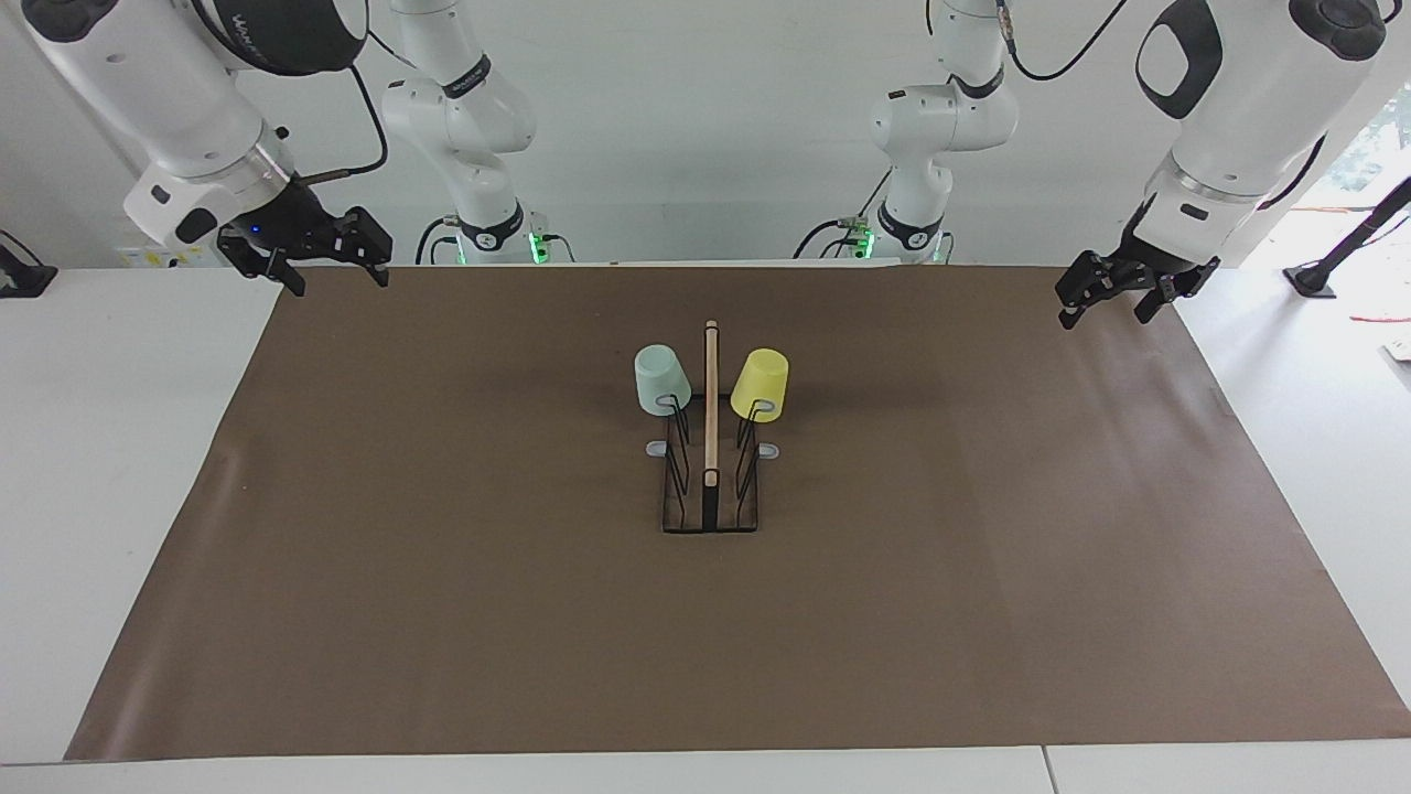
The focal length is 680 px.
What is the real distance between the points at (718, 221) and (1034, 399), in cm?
112.4
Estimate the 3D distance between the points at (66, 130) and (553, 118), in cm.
114.4
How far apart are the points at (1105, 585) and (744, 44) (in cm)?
131.3
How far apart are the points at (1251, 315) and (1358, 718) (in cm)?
68.8
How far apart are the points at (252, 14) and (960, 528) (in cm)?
94.8
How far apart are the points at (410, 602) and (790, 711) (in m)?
0.503
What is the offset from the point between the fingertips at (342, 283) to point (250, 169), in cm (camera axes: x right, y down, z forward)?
3.3, -5.9, -19.8
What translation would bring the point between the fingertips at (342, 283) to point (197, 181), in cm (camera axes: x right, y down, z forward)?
-0.1, -4.5, -21.1
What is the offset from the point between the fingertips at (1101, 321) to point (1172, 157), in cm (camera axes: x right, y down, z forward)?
-4.0, -12.5, -17.5
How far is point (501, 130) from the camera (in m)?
1.091
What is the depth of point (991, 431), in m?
1.044
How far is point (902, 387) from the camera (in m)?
1.099
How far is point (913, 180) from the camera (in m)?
1.204
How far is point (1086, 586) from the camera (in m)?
0.907
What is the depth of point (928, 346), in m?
1.139
